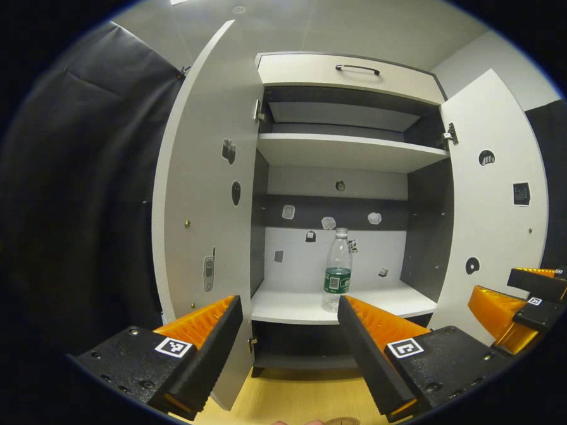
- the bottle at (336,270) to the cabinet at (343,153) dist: 0.331 m
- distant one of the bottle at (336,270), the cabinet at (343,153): the cabinet
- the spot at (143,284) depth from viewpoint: 0.595 m
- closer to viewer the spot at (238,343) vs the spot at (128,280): the spot at (238,343)
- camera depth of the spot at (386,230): 0.627 m
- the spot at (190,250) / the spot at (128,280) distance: 0.657 m
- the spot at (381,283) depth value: 0.616 m
